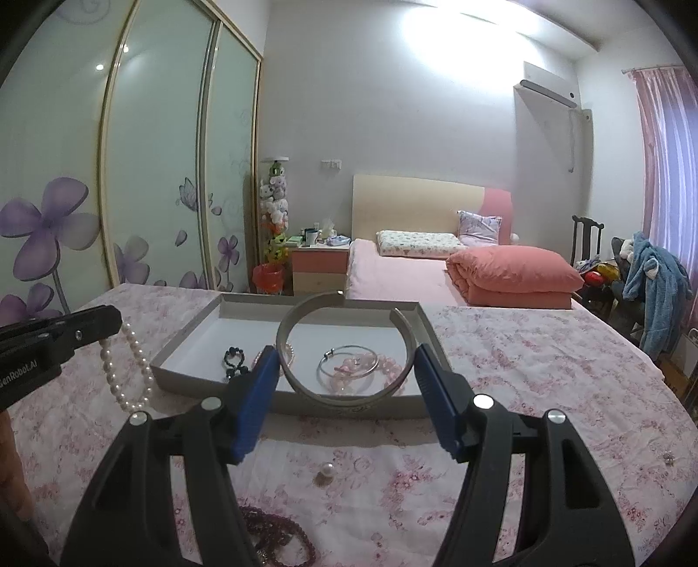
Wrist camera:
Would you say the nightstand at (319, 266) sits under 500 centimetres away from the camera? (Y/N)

Y

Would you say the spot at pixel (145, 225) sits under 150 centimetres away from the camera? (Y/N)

Y

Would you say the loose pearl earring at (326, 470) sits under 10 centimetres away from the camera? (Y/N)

N

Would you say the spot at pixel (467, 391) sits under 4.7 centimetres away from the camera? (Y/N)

N

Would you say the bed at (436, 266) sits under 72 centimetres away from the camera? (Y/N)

N

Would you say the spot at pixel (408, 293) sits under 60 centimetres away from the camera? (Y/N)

N

